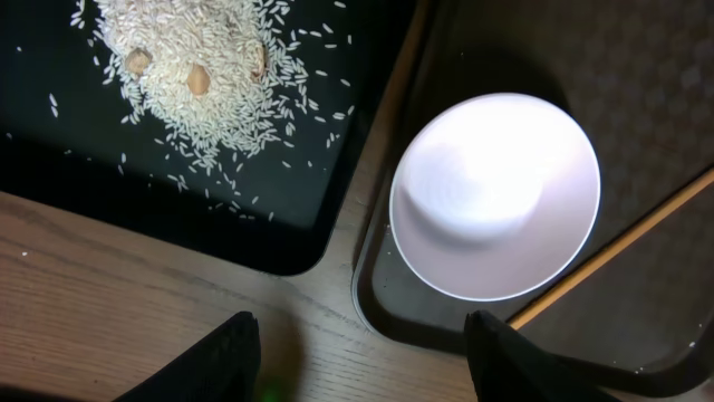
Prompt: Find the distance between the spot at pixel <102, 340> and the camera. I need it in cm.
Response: around 27 centimeters

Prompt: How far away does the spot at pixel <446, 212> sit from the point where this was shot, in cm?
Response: around 25 centimeters

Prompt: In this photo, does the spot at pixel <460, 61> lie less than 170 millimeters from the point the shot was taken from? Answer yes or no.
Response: no

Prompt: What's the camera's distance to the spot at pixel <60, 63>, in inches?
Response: around 8 inches

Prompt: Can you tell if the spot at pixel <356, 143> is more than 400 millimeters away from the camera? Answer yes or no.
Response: no

